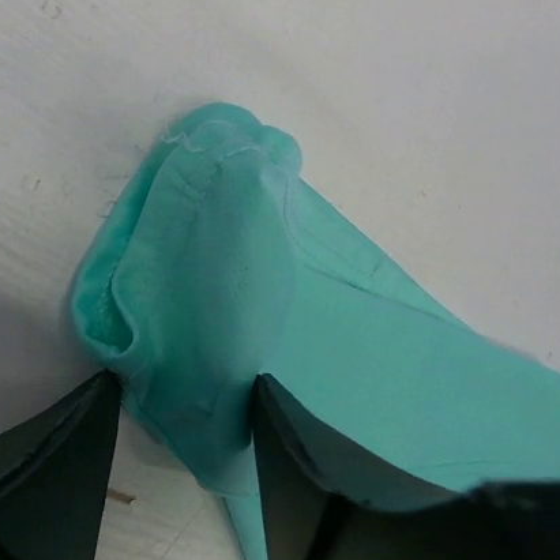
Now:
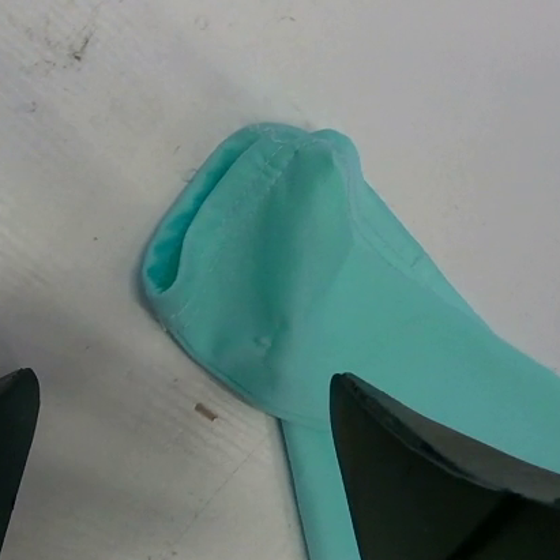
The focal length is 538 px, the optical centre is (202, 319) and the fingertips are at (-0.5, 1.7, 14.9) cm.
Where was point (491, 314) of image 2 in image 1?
[472, 310]
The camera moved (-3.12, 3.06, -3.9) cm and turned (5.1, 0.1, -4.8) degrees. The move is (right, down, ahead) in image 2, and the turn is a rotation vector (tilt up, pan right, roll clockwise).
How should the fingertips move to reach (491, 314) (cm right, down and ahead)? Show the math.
Same point in image 1: (472, 310)
Lens distortion: small
Corrected for the turn = (472, 310) rotated by (-5.1, -0.1, 4.8) degrees = (470, 381)
Parallax in y = 381 - 314 = 67 px
Pixels from centre = 381 - 319 = 62 px
Depth = (focal length · move down - pixels from centre · move ahead) / parallax = (538 · 3.06 - 62 · (-3.9)) / 67 = (1646.28 - (-241.8)) / 67 = 1888.08 / 67 = 28.2 cm
Right of the camera ≈ 15.3 cm
Down from the camera ≈ -0.3 cm
Offset = (right, down, depth) - fingertips = (15.3, -0.3, 28.2) - (-0.5, 1.7, 14.9) = (15.8, -2.0, 13.3) cm
If I closed now, would that point be between the fingertips? no
